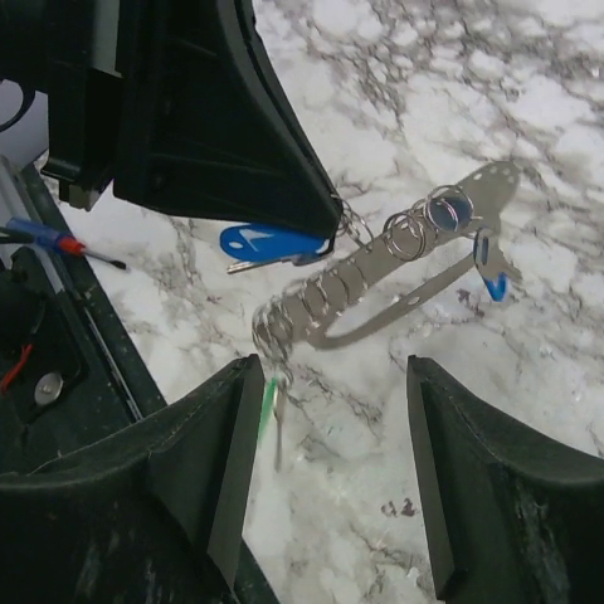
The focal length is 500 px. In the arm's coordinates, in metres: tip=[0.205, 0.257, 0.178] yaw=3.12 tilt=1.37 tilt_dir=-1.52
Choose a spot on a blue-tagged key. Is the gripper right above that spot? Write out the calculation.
Blue-tagged key: at (244, 242)
Spot straight below the gripper: (438, 463)
Gap right in the image ~ -0.041 m
Gap up in the image ~ 0.063 m
Image right, in the arm's axes = (cos(yaw), sin(yaw)) = (cos(3.12), sin(3.12)) = (-1.000, 0.022)
Image up, in the arm's axes = (-sin(yaw), cos(yaw)) = (-0.022, -1.000)
Move = gap right * image right + gap up * image up = -0.041 * (-1.000, 0.022) + 0.063 * (-0.022, -1.000) = (0.040, -0.064) m
Target = tip + move = (0.205, 0.257) + (0.040, -0.064) = (0.245, 0.193) m
Length of the move = sqrt(0.040**2 + (-0.064)**2) = 0.075 m
Lined up (within 0.02 m)? 0.075 >= 0.02, so no
